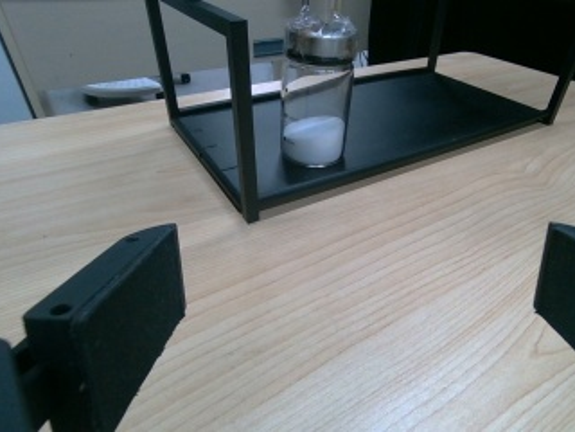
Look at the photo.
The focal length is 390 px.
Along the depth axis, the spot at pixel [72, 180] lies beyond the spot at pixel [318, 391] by 178 mm.
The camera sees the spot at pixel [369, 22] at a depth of 1715 mm.
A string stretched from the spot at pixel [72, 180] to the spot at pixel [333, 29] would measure 272 mm.
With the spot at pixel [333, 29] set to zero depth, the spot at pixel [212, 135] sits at 121 mm.
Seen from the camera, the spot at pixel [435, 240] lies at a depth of 298 mm.
